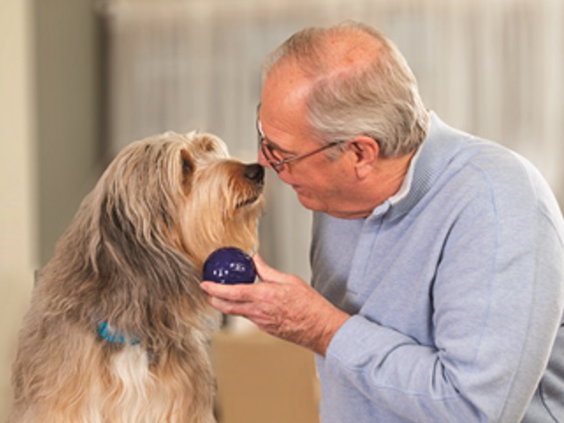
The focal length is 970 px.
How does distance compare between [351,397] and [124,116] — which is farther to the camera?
[124,116]

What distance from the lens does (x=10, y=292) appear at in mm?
5619

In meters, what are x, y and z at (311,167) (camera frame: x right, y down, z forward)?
(0.04, -0.07, 1.44)

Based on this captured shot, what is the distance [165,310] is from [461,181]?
18.7 inches

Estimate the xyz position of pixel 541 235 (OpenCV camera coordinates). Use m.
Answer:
(0.36, 0.03, 1.34)

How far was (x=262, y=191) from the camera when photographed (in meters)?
1.52

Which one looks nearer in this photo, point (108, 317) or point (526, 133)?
point (108, 317)

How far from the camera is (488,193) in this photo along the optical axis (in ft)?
4.52

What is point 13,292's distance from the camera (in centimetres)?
562

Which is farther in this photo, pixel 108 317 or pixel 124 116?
pixel 124 116

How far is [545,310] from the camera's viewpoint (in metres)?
1.32

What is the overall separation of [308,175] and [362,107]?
138mm

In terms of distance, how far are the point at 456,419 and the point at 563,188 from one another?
406 cm

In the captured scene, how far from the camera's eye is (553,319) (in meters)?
1.34

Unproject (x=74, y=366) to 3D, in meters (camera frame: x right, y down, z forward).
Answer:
(-0.30, 0.22, 1.39)

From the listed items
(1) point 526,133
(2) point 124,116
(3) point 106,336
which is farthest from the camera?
(2) point 124,116

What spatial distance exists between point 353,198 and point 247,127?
4.50 meters

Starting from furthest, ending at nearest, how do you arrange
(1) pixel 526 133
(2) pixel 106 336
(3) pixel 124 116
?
(3) pixel 124 116 → (1) pixel 526 133 → (2) pixel 106 336

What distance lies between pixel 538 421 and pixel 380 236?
0.37 meters

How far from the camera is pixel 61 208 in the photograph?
6045 millimetres

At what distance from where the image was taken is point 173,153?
1.46m

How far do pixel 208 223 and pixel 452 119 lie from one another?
13.3ft

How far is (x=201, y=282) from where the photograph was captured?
1.38 metres
